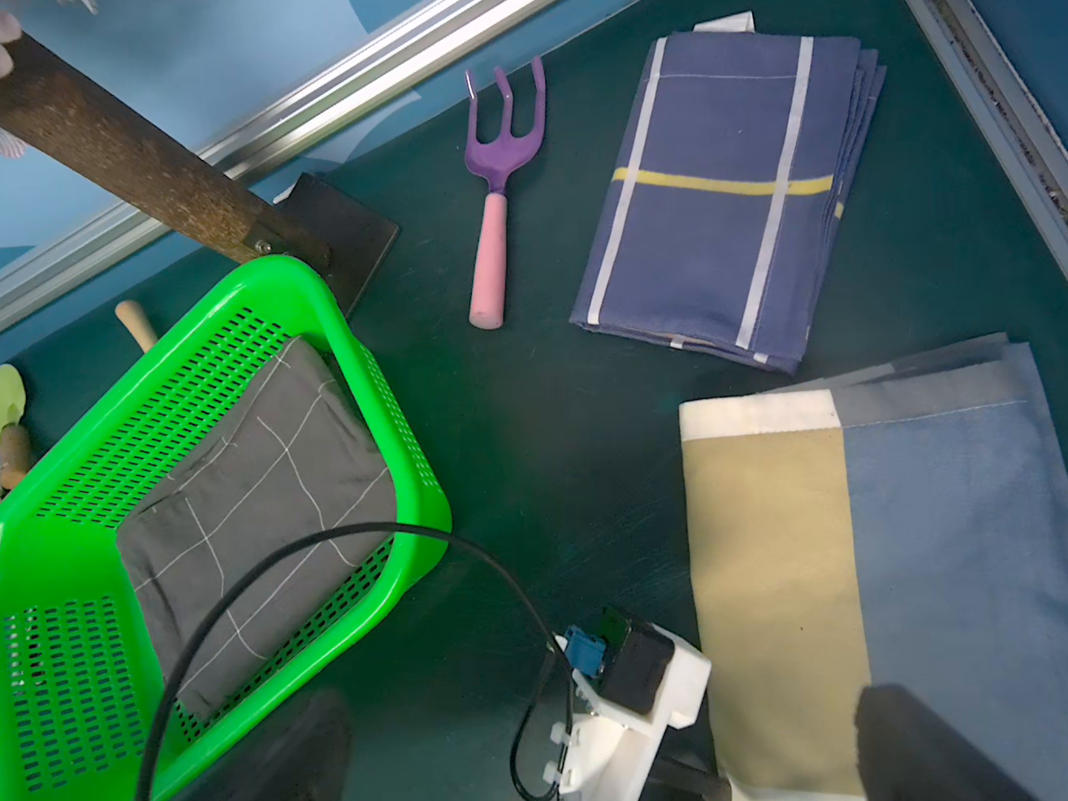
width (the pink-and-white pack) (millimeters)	no pink-and-white pack in this image
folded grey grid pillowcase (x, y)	(266, 499)
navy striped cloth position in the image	(731, 202)
